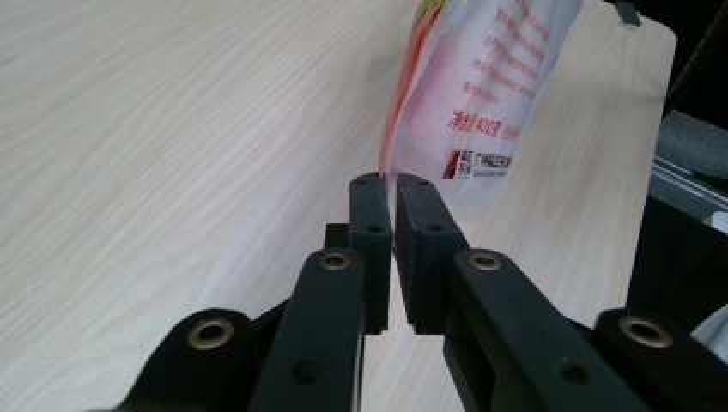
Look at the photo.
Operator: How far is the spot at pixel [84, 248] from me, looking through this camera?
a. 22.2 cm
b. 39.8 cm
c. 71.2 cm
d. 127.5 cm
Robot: a. 22.2 cm
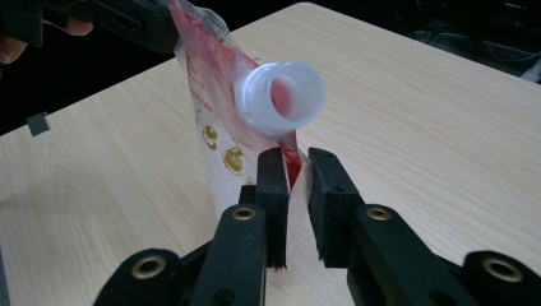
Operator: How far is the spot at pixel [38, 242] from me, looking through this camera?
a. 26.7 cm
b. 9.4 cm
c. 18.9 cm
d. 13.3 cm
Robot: a. 26.7 cm
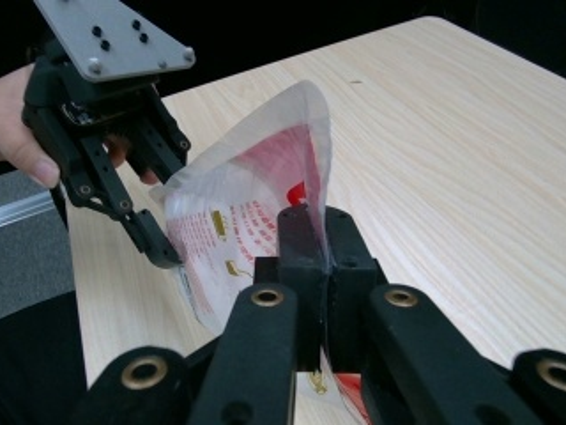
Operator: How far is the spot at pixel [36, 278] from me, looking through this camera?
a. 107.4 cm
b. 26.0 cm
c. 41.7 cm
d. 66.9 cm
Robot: a. 107.4 cm
